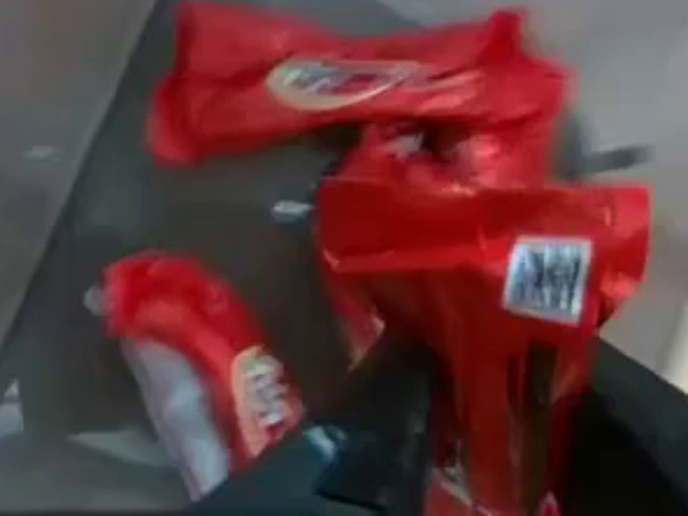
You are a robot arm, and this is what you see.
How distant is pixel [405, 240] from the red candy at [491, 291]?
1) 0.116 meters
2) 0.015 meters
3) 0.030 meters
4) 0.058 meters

2

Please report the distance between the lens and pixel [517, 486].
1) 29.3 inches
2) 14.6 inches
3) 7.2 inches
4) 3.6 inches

4

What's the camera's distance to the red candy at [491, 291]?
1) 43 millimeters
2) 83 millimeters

2

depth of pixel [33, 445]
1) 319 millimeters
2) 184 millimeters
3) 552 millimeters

2

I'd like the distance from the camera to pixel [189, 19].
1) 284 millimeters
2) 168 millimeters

2

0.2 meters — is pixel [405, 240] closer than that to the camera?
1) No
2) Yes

2

